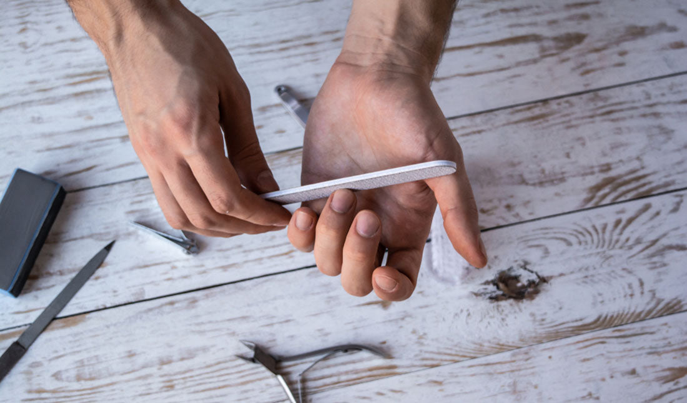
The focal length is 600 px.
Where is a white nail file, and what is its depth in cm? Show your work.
Location: (362, 182)
Endpoints: (260, 196), (454, 165)
Span in pixels = sqrt((454 - 260)^2 + (196 - 165)^2) = 196 px
Actual span: about 12.5 cm
Depth = focal length * actual span / span in pixels = 600 * 12.5 / 196 = 38.3 cm
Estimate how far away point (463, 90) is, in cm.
54.7
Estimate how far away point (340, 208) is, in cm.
39.0
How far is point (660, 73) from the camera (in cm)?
55.4
